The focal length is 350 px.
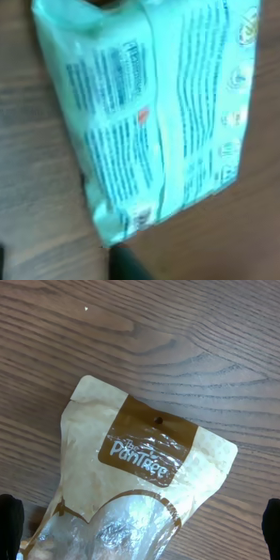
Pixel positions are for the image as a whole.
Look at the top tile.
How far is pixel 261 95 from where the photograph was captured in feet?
0.64

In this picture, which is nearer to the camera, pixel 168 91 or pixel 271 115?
pixel 168 91

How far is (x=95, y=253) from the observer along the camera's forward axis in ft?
0.66

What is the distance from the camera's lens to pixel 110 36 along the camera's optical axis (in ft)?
0.32

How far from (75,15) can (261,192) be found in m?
0.20

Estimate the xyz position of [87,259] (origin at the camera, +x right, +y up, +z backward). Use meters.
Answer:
(-0.030, -0.069, -0.199)

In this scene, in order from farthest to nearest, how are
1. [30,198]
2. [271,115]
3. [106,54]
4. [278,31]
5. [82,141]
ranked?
1. [271,115]
2. [278,31]
3. [30,198]
4. [82,141]
5. [106,54]

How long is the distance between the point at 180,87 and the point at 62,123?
0.05m

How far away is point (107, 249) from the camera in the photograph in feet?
0.67

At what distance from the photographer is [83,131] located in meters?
0.12

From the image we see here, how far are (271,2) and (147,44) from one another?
0.08 metres

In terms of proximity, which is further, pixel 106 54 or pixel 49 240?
pixel 49 240

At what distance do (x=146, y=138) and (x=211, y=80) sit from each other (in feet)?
0.10

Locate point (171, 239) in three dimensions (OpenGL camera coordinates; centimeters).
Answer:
(1.9, -6.4, -23.4)

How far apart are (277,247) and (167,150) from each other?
9.10 inches

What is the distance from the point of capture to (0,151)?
0.13m

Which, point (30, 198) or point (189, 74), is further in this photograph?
point (30, 198)

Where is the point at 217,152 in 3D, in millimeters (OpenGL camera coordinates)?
(33, -5, -164)

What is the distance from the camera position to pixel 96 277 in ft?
0.70

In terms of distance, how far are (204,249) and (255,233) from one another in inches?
1.95

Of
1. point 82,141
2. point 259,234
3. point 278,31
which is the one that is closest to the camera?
point 82,141

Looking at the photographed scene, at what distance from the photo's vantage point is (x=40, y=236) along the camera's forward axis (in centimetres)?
16.8

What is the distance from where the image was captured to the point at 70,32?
0.09m
